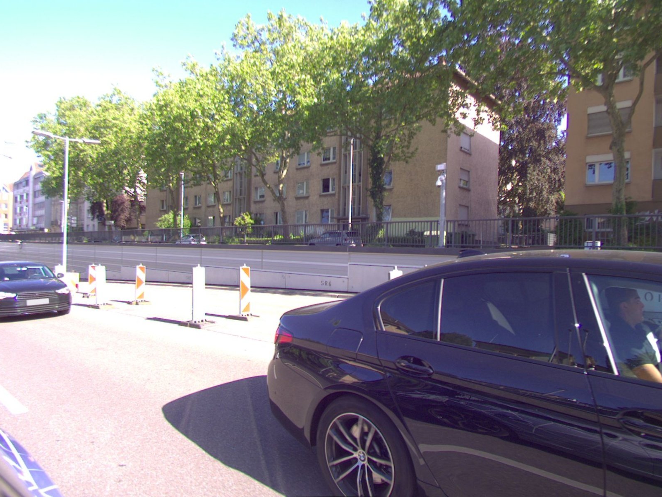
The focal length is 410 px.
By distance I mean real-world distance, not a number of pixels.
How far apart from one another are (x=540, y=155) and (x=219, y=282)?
101ft

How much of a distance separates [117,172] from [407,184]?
34.8m

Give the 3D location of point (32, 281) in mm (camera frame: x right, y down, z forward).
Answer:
(-8085, 861, 11437)

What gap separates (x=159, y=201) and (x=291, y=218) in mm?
28476

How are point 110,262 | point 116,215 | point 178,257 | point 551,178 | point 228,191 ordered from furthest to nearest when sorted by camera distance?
point 116,215 → point 228,191 → point 551,178 → point 110,262 → point 178,257

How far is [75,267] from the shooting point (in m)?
41.1

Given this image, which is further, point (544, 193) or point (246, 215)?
point (246, 215)

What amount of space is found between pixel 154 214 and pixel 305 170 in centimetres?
3211

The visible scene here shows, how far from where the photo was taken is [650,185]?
843 inches

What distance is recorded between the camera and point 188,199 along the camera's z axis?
54.6 m

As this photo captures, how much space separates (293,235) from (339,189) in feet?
23.5

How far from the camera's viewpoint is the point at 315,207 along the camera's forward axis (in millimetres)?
38523

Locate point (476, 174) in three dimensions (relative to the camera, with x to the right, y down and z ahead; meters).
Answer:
(11.88, -5.83, 33.29)

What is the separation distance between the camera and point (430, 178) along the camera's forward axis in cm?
3030

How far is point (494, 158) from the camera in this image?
118ft

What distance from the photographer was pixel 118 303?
14.4 metres

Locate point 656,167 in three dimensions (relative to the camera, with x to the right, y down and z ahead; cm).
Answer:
(1812, -439, 2249)

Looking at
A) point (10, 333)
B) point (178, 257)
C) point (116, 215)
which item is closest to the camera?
point (10, 333)

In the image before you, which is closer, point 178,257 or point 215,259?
point 215,259

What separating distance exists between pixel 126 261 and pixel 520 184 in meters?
37.3

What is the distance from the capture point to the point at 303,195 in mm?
39754

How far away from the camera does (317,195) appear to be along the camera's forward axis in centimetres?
3829

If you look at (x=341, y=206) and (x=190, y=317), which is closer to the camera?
(x=190, y=317)
